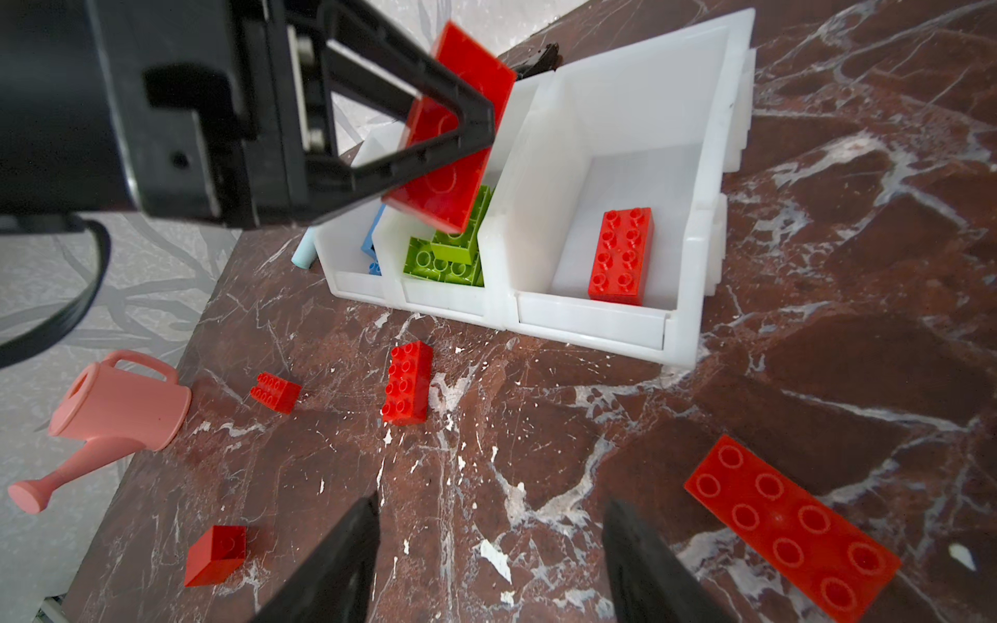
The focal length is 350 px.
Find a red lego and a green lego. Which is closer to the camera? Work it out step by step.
Red lego: pixel (818, 550), depth ≈ 13.8 cm
Green lego: pixel (455, 247), depth ≈ 26.5 cm
Comparison: 13.8 < 26.5
Answer: red lego
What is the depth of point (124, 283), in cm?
66.8
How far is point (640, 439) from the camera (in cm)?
20.4
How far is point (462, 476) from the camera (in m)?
0.25
